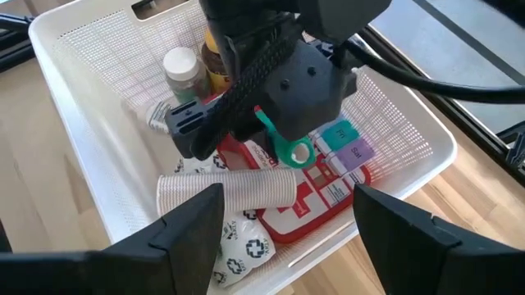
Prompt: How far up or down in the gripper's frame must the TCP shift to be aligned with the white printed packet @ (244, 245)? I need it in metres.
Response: The up/down offset of the white printed packet @ (244, 245) from the tool axis, in gripper coordinates, is 0.165 m down.

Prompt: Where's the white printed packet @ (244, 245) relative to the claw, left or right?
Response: That's left.

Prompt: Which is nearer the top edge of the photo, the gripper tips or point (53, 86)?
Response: Point (53, 86) is nearer the top of the photo than the gripper tips.

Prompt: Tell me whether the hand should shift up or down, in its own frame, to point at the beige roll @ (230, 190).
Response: For pointing at the beige roll @ (230, 190), the required vertical shift in the tool frame is down.

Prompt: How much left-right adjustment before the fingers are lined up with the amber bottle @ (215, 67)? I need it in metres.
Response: About 0.091 m to the left.

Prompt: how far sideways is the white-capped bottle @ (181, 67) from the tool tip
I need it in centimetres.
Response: Estimate: 13.7 cm to the left.

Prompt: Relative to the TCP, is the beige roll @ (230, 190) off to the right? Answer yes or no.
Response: No.

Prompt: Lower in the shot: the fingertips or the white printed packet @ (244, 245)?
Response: The white printed packet @ (244, 245) is lower in the shot.

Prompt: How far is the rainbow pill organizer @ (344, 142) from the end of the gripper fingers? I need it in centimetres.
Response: approx 26.5 cm

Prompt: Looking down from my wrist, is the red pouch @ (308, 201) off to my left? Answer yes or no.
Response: No.

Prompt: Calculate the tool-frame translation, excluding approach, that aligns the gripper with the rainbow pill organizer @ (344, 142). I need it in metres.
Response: It's 0.092 m to the right and 0.062 m down.

